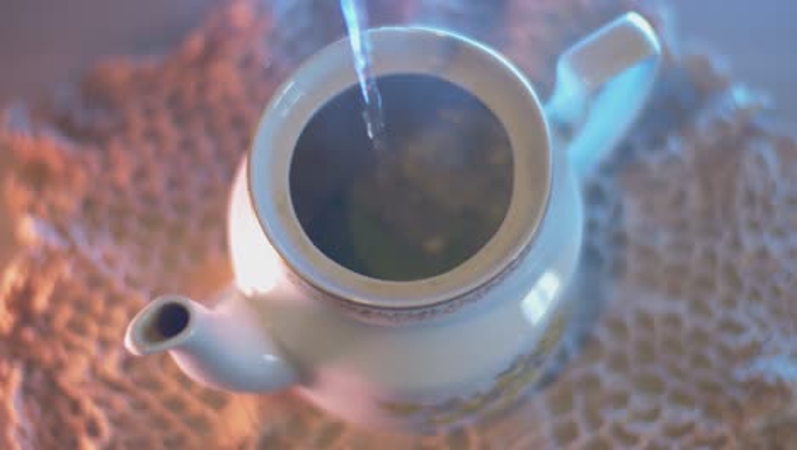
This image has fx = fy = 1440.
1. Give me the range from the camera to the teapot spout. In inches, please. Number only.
19.2
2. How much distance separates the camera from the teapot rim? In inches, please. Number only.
20.4
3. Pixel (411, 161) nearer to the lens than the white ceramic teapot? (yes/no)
no
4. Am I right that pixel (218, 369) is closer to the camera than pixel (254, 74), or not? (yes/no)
yes
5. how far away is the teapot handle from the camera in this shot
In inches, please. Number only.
21.7
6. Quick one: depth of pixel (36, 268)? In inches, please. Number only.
24.7
